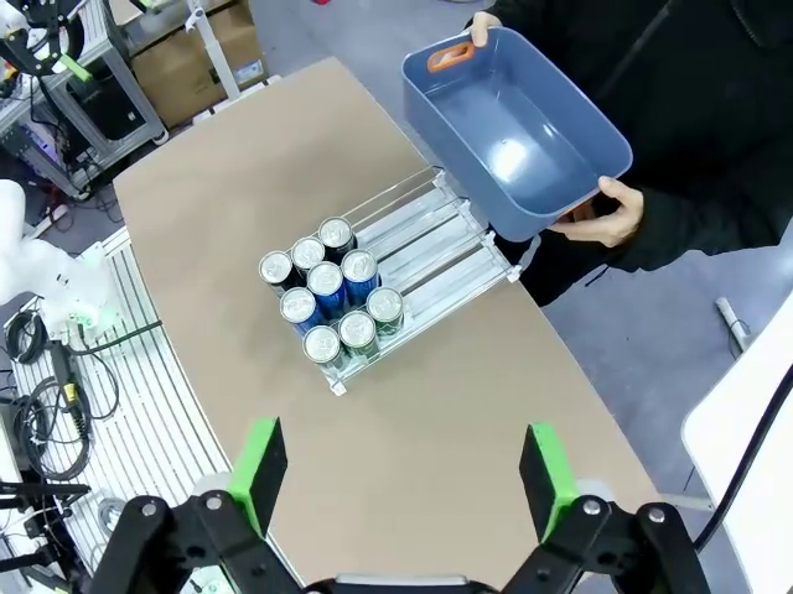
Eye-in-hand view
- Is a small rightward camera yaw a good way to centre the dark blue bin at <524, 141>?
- Yes.
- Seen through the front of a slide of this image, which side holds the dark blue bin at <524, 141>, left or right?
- Right.
